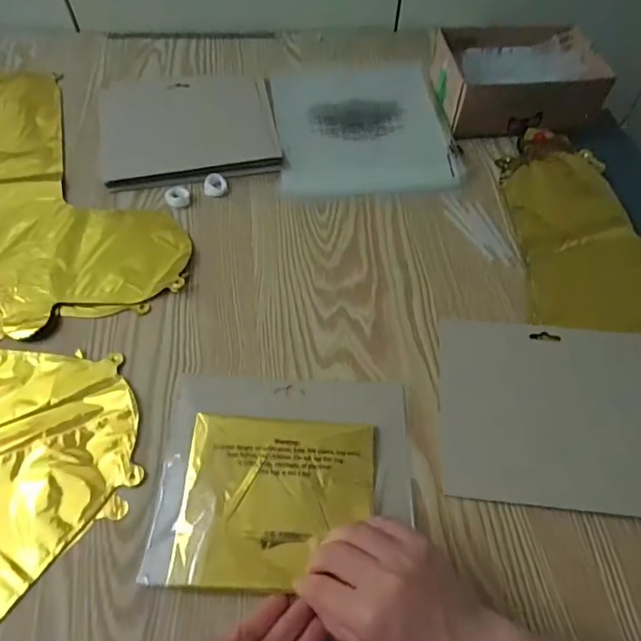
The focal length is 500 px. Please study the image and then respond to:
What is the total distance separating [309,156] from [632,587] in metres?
0.506

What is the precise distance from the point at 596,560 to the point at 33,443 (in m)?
0.438

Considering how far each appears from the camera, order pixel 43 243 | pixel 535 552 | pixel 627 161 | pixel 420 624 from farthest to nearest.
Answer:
pixel 627 161
pixel 43 243
pixel 535 552
pixel 420 624

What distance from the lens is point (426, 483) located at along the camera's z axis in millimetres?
387

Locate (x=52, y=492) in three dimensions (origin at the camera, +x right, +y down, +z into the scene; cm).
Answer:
(-20.3, 13.0, 37.6)

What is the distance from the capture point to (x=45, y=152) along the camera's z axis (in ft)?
1.913

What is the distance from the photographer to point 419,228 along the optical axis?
0.535 metres

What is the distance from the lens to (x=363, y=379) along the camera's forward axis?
43.7cm

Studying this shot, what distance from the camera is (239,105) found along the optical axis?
622 mm

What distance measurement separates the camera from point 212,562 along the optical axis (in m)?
0.350

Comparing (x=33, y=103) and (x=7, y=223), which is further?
(x=33, y=103)

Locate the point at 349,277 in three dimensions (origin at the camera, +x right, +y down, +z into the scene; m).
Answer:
(0.029, -0.043, 0.497)

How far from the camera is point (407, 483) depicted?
0.387 m

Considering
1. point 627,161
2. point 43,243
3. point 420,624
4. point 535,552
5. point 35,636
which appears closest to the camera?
point 420,624

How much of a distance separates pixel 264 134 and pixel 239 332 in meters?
0.273

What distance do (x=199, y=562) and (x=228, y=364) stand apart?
0.161m

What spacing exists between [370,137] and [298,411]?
1.182 ft

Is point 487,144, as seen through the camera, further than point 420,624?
Yes

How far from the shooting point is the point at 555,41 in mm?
641

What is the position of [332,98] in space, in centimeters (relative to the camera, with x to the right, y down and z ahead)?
(1.5, -29.0, 64.7)

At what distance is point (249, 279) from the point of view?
49.0 cm

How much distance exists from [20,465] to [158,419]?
0.108 meters

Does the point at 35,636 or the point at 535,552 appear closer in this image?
the point at 35,636
